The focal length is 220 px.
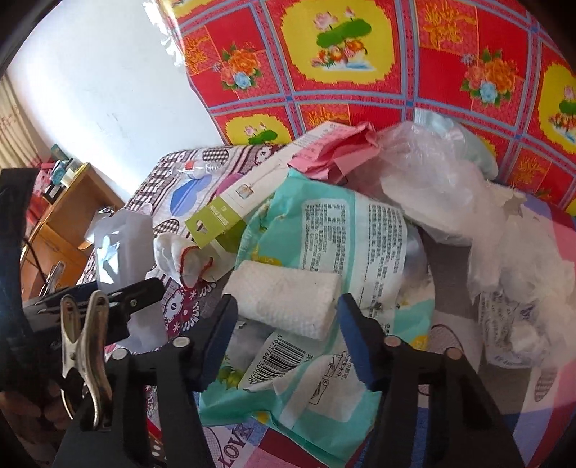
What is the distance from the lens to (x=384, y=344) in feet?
0.236

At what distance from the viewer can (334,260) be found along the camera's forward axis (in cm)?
16.4

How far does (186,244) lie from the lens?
7.68 inches

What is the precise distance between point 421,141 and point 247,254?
163 millimetres

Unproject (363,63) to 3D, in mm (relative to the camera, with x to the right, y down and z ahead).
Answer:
(77, -183, 164)

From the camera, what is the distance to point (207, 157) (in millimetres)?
345

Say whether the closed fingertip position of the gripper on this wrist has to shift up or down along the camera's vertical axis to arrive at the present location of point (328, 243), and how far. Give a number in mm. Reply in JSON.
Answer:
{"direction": "up", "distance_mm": 34}

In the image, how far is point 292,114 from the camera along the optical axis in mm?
259

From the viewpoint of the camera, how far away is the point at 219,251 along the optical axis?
8.46 inches

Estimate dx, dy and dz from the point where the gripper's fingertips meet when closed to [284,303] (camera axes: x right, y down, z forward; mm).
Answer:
(-3, 3, 8)

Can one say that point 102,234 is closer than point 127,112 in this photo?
Yes

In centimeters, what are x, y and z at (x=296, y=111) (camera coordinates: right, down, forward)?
(1.1, -16.9, 25.3)

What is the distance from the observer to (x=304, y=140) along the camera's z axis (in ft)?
0.770

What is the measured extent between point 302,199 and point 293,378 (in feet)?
0.407

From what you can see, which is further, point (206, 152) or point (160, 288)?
point (206, 152)

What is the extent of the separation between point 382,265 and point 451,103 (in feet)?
0.643

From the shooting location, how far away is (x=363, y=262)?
154 millimetres

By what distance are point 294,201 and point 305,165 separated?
39mm

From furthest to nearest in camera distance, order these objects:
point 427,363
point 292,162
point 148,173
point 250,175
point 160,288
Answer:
point 148,173
point 250,175
point 292,162
point 160,288
point 427,363

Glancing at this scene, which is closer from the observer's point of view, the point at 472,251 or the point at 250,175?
the point at 472,251

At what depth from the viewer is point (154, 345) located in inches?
5.58

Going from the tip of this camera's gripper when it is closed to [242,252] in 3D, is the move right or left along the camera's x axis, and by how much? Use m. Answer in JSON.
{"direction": "left", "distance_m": 0.037}

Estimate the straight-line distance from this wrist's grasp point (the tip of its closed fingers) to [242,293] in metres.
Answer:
0.039

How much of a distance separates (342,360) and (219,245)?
0.511 feet

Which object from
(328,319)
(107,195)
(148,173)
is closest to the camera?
(328,319)

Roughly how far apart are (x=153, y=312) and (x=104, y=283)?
57 millimetres

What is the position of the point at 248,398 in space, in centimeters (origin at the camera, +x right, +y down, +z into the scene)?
(-2.3, 9.2, 10.4)
